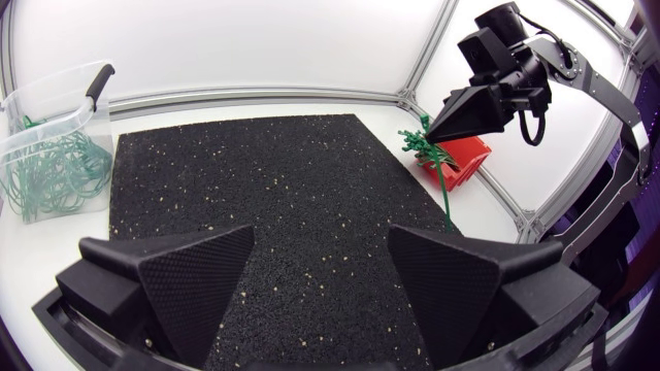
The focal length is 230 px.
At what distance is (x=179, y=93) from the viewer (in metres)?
0.453

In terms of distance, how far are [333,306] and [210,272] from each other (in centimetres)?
24.2

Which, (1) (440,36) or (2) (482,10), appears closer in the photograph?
(2) (482,10)

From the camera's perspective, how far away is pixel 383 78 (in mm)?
809

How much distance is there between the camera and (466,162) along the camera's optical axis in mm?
639

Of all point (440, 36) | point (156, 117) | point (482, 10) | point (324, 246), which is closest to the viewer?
point (324, 246)

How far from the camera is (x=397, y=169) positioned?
527 millimetres

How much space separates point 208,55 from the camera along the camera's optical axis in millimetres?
456

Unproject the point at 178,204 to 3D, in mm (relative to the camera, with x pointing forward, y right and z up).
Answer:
(290, -203, -53)

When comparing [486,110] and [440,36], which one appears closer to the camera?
[486,110]

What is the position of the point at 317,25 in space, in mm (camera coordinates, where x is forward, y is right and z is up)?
(539, -9, 380)

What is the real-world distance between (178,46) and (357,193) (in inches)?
19.56

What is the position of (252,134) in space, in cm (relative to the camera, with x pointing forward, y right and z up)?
(45.5, -13.7, 6.8)

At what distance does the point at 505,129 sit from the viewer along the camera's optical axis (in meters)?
0.601

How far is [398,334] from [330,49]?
0.684 meters

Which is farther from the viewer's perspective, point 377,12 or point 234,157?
point 377,12

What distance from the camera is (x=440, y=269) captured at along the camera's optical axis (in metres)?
0.063

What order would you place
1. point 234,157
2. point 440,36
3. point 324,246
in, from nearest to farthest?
point 324,246 < point 234,157 < point 440,36

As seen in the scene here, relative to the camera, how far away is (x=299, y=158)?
1.466ft

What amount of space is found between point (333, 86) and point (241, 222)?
1.828ft

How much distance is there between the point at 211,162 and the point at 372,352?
1.239 ft

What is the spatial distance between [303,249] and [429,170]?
426 millimetres

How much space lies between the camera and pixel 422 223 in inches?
16.44
